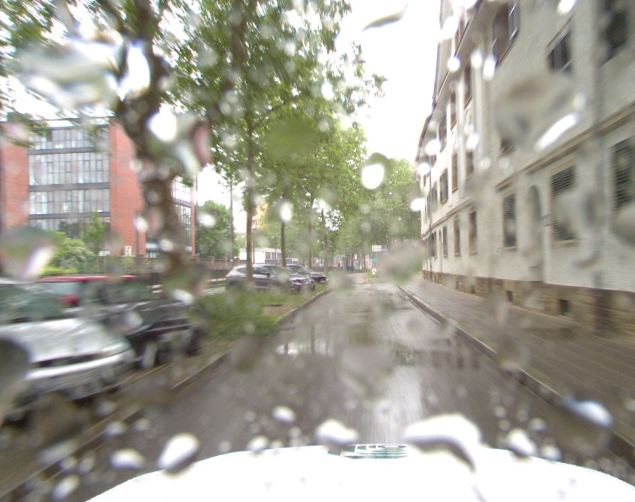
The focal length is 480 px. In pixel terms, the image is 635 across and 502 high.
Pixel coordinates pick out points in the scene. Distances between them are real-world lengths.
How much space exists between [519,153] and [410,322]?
18.8 feet

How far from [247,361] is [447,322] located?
530cm

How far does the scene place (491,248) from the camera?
1622 cm

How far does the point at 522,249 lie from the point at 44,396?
39.1 feet

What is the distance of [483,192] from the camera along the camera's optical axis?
16.5 m

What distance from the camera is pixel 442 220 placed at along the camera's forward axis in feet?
87.3

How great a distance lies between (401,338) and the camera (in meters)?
10.0

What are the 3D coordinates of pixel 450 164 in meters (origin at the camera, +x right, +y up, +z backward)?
(6.67, 4.20, -23.18)

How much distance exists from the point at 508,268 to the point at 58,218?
52.6m

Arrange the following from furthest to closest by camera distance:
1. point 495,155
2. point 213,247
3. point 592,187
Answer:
point 213,247, point 495,155, point 592,187

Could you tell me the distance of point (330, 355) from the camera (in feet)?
28.2

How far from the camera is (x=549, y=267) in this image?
11.2m

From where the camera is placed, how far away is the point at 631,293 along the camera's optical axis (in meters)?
7.45

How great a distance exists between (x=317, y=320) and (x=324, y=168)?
52.8ft

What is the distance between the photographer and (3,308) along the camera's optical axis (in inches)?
185

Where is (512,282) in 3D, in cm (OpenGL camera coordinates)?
(591, -92, -1381)

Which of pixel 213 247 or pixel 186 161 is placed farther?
pixel 213 247

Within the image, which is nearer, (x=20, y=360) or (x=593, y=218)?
(x=20, y=360)

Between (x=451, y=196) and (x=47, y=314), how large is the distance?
20623mm

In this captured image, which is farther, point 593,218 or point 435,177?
point 435,177

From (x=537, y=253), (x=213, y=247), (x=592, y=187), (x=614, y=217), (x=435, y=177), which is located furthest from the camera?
(x=213, y=247)

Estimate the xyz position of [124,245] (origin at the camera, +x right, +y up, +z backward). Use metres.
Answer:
(-20.84, 0.53, -55.00)

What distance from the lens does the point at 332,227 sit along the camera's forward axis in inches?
1909
